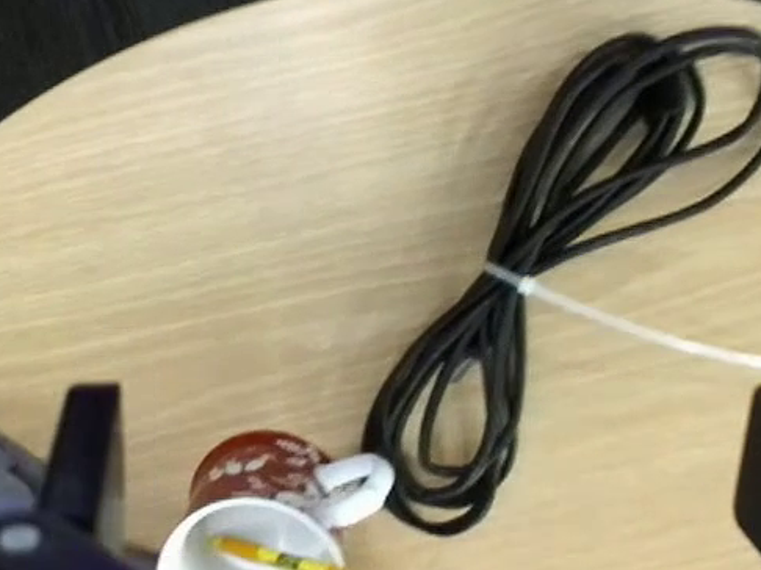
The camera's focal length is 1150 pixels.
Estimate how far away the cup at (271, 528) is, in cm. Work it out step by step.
Real size ≈ 8.3 cm
Edges: (190, 498), (344, 555)
Apparent size = √((344 − 190)² + (555 − 498)²) = 164 px
Distance = focal length × real size / apparent size = 1150 × 8.3 / 164 = 58.2 cm
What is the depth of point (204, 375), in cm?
64.0
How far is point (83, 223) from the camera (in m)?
0.628
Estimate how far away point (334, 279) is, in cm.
61.5
